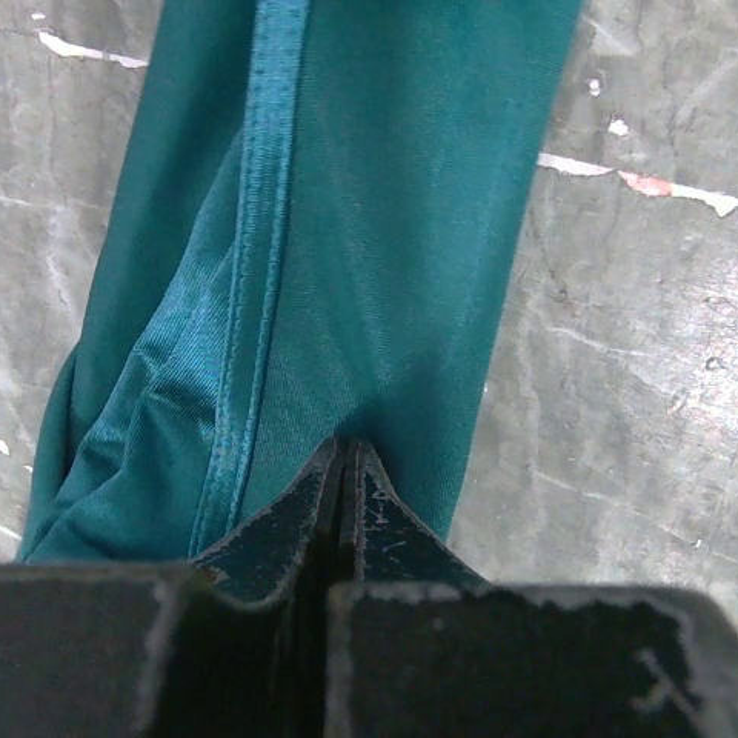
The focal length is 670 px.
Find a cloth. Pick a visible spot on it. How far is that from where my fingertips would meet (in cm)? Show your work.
Where the fingertips would meet: at (349, 451), depth ≈ 14.9 cm
Cloth: at (303, 275), depth ≈ 13.9 cm
Ahead = object depth - fingertip depth = 13.9 - 14.9 = -1.0 cm
Right of the fingertips ≈ -0.9 cm
Down from the fingertips ≈ -3.8 cm
Distance = √(ahead² + right² + down²) = √((-1.0)² + (-0.9)² + (-3.8)²) = 4.0 cm
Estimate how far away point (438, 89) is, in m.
0.13
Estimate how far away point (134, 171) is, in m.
0.14
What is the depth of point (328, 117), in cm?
13.1
